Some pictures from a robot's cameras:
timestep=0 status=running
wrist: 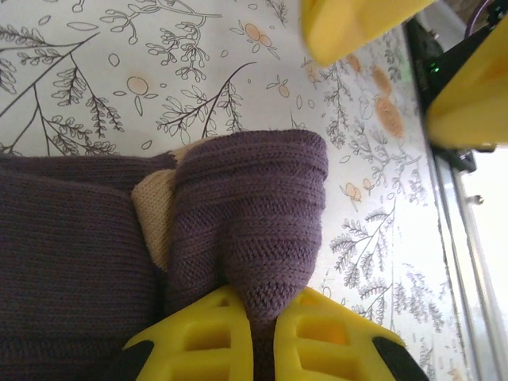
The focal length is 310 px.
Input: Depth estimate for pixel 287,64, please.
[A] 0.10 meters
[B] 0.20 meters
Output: [B]
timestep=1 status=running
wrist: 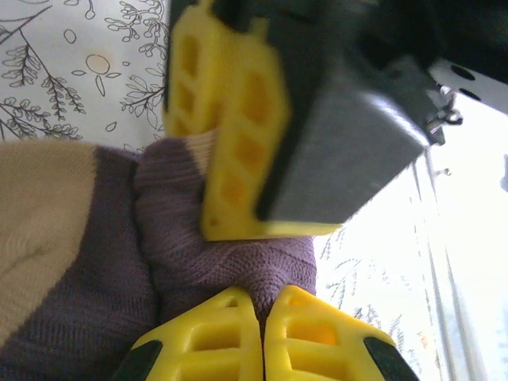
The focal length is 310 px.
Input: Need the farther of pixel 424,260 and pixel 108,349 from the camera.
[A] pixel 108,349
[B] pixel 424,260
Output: [B]
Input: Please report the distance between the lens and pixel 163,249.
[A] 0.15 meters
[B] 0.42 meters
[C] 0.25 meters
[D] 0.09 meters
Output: [D]
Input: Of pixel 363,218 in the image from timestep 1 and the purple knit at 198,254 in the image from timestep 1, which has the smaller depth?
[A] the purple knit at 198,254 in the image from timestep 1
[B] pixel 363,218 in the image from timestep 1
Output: [A]
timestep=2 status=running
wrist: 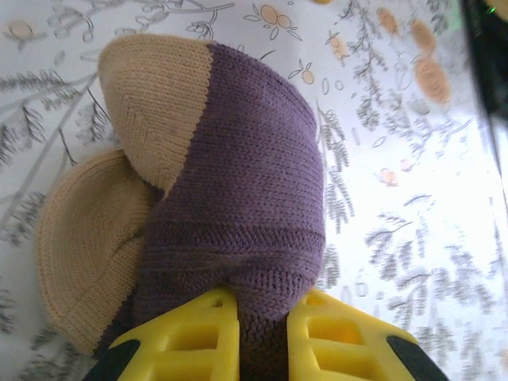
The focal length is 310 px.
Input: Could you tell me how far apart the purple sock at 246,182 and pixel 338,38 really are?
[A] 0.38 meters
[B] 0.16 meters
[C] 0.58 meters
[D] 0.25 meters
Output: [B]
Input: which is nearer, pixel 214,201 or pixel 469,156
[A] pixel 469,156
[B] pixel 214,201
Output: [B]
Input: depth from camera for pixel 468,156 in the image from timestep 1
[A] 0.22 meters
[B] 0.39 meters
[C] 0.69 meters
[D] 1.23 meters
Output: [B]
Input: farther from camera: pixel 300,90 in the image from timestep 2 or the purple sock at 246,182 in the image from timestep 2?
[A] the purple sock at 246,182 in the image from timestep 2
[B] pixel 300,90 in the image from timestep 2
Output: [B]
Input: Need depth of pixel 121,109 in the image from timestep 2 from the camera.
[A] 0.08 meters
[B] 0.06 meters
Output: [A]
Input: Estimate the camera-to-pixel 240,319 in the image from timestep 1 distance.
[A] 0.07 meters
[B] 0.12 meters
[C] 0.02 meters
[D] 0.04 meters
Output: [A]
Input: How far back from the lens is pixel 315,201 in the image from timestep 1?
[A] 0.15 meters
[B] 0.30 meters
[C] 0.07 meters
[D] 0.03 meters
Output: [C]
